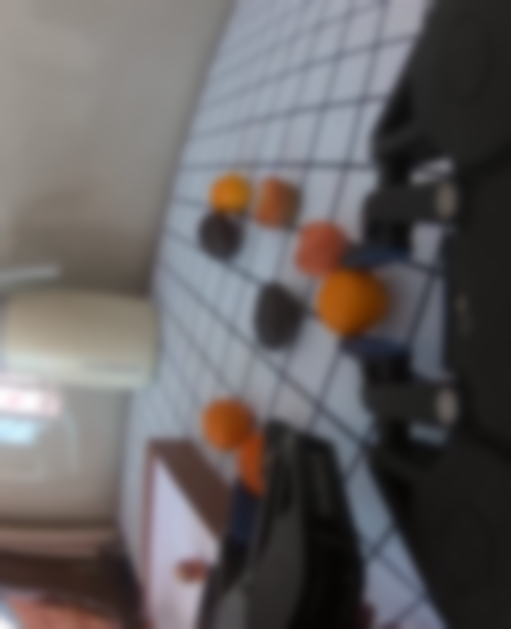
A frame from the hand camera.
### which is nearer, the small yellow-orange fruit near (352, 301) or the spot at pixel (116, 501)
the small yellow-orange fruit near (352, 301)

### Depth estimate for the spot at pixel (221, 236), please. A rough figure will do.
approximately 11 inches

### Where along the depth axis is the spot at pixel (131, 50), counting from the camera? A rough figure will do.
approximately 16 inches

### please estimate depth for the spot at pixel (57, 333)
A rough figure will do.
approximately 15 inches

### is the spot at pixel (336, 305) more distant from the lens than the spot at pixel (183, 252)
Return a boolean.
false

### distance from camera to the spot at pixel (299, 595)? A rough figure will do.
approximately 3 inches

